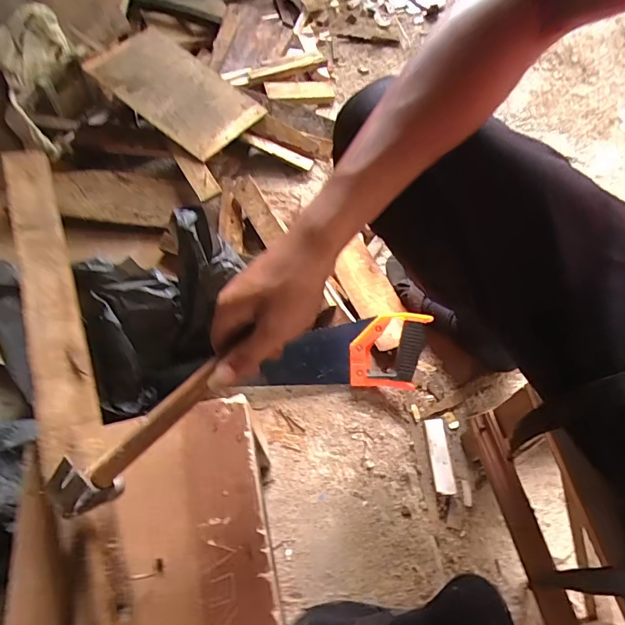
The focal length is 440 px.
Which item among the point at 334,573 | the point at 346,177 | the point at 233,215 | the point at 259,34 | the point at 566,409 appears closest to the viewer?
the point at 346,177

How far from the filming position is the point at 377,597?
0.55 meters

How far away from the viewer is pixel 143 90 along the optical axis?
87.2 centimetres

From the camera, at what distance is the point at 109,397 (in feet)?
2.08

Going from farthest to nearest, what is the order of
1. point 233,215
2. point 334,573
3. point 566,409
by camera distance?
point 233,215
point 334,573
point 566,409

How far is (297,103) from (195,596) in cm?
96.2

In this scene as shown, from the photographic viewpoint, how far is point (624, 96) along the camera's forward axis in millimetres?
1110

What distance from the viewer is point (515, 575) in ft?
1.93

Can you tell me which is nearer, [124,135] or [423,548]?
[423,548]

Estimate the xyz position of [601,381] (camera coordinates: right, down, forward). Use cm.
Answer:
(22.6, 5.4, 34.3)

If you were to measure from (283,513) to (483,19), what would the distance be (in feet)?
1.92

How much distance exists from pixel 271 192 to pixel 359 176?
1.974 feet

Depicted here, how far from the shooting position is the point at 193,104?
89.5cm

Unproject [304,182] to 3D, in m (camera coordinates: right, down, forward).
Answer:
(-0.017, -0.273, 0.924)

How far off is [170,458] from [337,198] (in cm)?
29.7

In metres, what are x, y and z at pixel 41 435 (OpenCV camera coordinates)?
(-0.250, 0.114, 0.405)

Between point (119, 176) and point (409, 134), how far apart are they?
28.45 inches

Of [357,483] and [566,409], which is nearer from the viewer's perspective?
[566,409]

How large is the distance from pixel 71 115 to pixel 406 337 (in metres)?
0.92

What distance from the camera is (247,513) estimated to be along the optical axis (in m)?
0.40

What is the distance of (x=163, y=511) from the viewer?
1.326 ft

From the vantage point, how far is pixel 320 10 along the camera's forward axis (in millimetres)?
1289

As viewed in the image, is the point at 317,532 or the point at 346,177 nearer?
the point at 346,177
